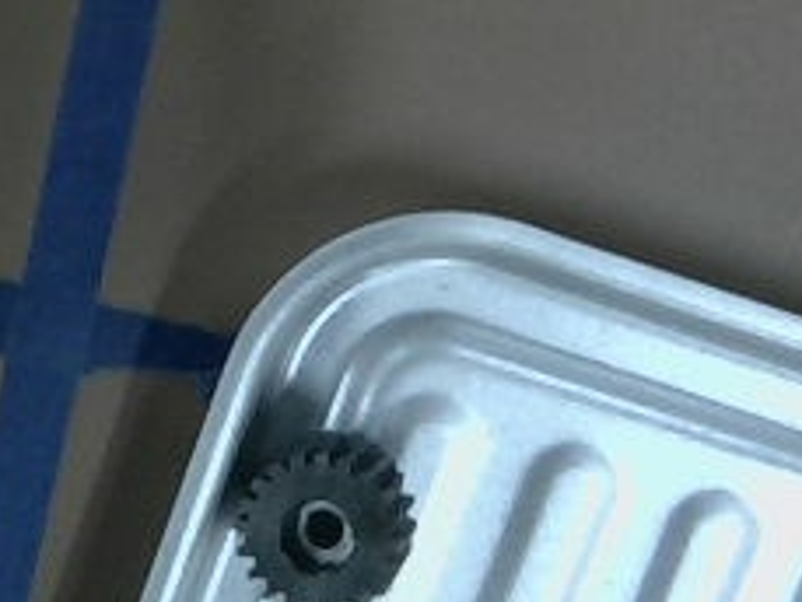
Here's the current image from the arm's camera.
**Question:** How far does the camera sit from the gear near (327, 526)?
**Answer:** The distance between the lens and the gear near (327, 526) is 20.7 centimeters.

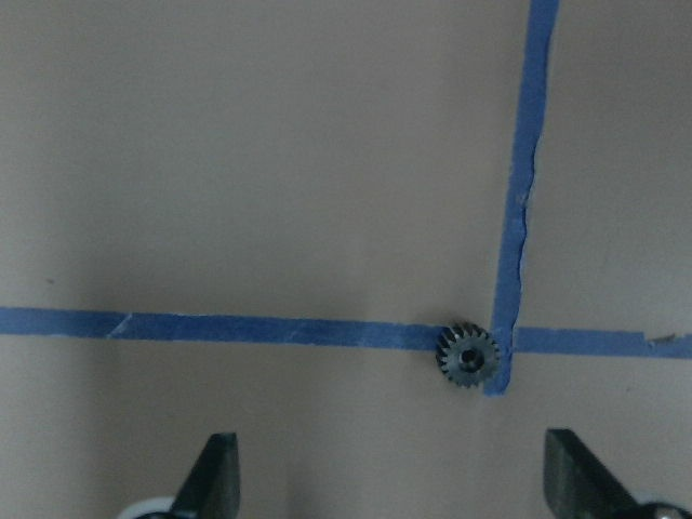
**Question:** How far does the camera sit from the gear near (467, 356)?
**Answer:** The distance between the lens and the gear near (467, 356) is 18.2 centimeters.

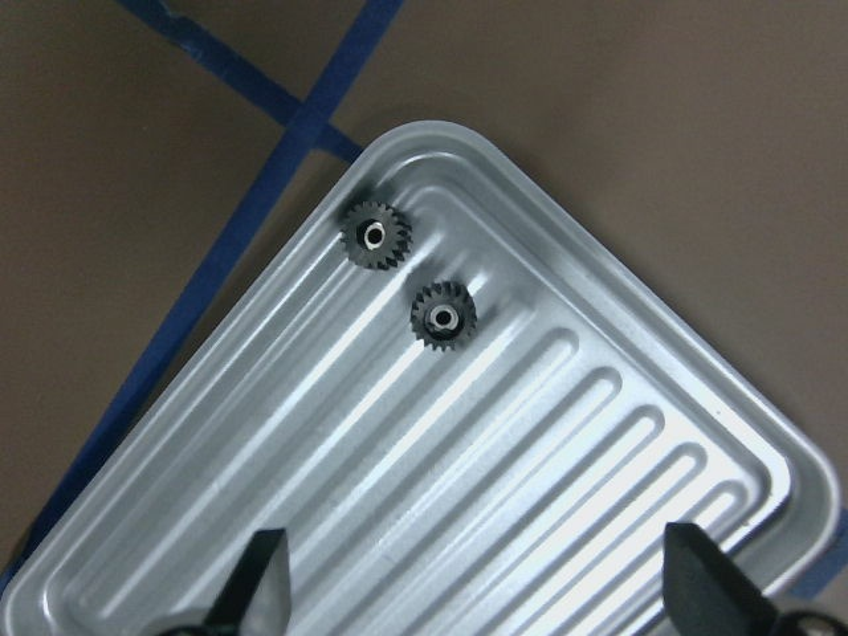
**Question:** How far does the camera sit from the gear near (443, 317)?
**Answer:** The distance between the lens and the gear near (443, 317) is 20.4 centimeters.

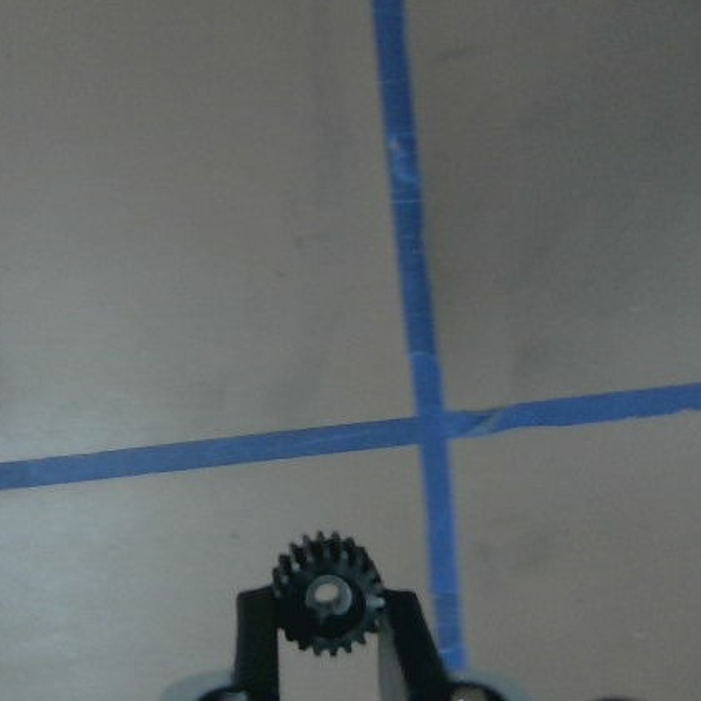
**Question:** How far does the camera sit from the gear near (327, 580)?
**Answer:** The distance between the lens and the gear near (327, 580) is 15.1 centimeters.

